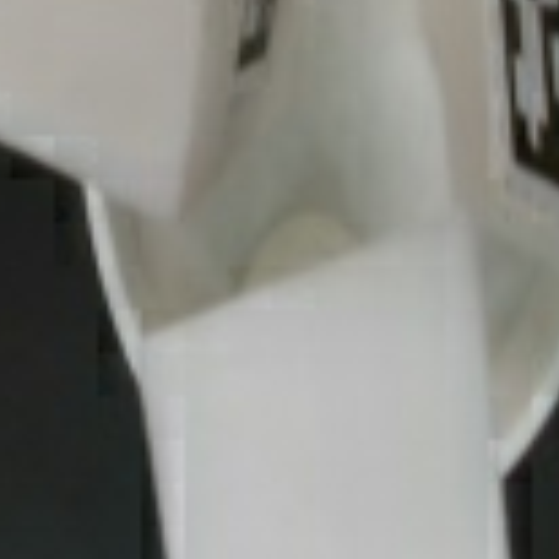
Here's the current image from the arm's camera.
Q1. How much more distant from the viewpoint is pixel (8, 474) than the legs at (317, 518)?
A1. roughly 10.6 cm

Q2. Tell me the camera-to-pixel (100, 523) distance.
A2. roughly 20.0 cm

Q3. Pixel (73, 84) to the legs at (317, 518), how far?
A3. roughly 3.7 cm

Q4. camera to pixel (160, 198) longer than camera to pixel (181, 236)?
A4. no

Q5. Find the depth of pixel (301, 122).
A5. roughly 17.9 cm

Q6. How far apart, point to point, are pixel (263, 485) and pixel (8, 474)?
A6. roughly 12.4 cm

